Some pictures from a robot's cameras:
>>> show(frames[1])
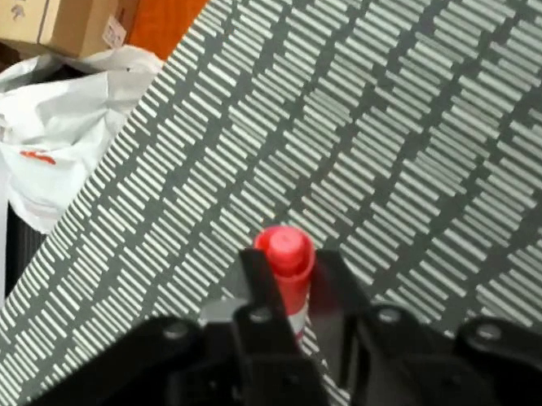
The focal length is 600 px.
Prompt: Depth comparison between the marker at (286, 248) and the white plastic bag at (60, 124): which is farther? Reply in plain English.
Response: Seen from the camera, of the marker at (286, 248) and the white plastic bag at (60, 124) the further one is the white plastic bag.

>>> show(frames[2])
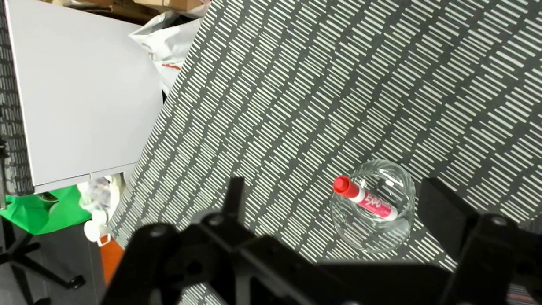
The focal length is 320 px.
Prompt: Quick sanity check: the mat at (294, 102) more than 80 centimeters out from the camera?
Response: No

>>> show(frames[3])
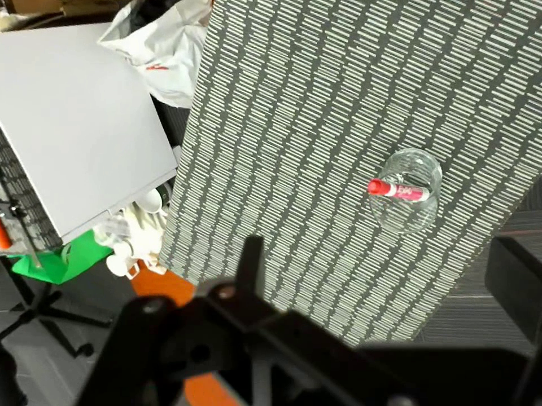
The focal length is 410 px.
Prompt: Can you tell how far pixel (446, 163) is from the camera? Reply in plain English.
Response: Pixel (446, 163) has a depth from the camera of 52 centimeters.

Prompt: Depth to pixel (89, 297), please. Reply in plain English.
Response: The z-distance from the camera to pixel (89, 297) is 201 centimeters.

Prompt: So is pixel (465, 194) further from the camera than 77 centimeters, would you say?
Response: No

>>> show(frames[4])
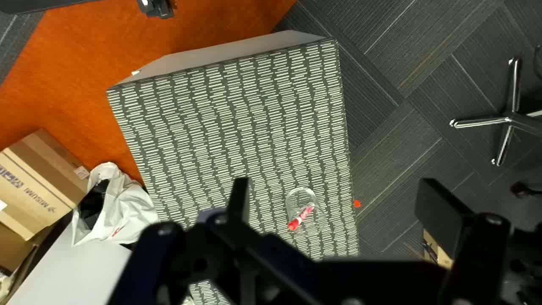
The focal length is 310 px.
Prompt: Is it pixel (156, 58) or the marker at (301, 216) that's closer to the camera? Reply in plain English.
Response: Between pixel (156, 58) and the marker at (301, 216), the one that comes first in depth is the marker at (301, 216).

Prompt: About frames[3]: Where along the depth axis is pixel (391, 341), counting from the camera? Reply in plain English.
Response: Pixel (391, 341) appears at a camera distance of 66 centimeters.

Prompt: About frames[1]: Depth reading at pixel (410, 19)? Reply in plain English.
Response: The depth of pixel (410, 19) is 34 centimeters.

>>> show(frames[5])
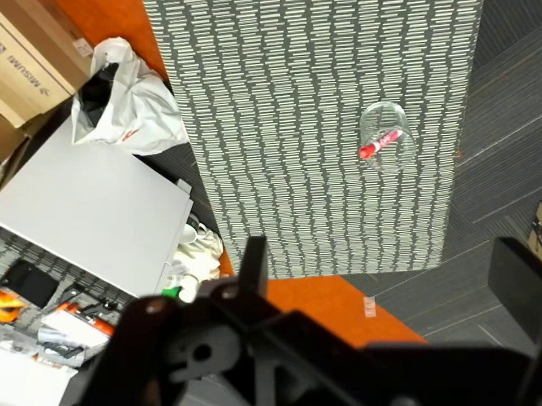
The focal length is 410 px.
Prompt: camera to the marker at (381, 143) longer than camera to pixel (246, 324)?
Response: Yes

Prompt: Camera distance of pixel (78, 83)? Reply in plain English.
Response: In camera coordinates, pixel (78, 83) has a depth of 113 centimeters.

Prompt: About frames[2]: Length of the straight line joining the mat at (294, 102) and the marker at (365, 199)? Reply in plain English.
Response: The vector from the mat at (294, 102) to the marker at (365, 199) has a length of 16 centimeters.

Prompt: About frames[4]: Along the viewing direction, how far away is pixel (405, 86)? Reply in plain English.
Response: Pixel (405, 86) sits 125 centimeters from the camera.

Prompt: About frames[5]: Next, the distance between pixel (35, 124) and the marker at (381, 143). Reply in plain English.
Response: The actual distance between pixel (35, 124) and the marker at (381, 143) is close to 104 centimeters.

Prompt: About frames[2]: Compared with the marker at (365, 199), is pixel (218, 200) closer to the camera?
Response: No

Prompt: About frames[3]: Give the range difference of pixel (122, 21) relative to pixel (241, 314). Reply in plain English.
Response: Subtracting the depth of pixel (241, 314) from that of pixel (122, 21) gives 97 centimeters.

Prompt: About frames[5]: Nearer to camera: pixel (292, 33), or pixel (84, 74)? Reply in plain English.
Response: Of pixel (292, 33) and pixel (84, 74), nearest the camera position is pixel (292, 33).

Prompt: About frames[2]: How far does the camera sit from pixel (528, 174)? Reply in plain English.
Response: The distance from the camera to pixel (528, 174) comes out to 32 centimeters.

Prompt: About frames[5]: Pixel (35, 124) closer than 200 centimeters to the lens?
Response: Yes

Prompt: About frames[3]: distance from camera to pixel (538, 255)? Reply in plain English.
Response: As far as I can tell, pixel (538, 255) is 103 centimeters from the camera.

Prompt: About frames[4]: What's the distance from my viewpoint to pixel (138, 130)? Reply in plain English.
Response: The z-distance from the camera to pixel (138, 130) is 64 centimeters.

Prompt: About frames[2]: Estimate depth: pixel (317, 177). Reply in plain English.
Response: The camera sees pixel (317, 177) at a depth of 42 centimeters.

